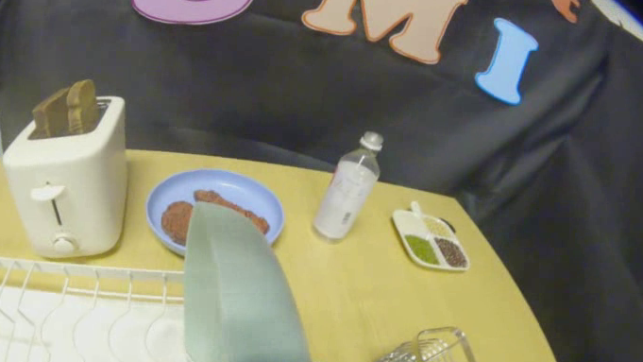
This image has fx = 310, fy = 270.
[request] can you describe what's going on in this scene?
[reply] a table with a light wood-coloured top holds a toaster, a round bowl of brown food, a plastic bottle and a small divided dish. a white wire rack sits at the front left and a clear glass container is at the bottom edge. behind it all hangs a dark cloth with big colourful letters on it.
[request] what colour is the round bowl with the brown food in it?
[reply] light blue
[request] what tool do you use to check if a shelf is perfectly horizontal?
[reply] a spirit level
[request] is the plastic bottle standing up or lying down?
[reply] standing up
[request] Estimate the depth separation of point x=158, y=146 relative to the toaster at pixel x=67, y=178. Measure in inches. Reply in plain English.
[reply] 18.3 in.
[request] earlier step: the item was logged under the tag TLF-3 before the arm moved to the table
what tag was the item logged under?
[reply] it was logged under the tag TLF-3.
[request] How far does the camera sit from the table at pixel x=359, y=297 (inches)? Reply in plain English.
[reply] I'd estimate 15.3 in.
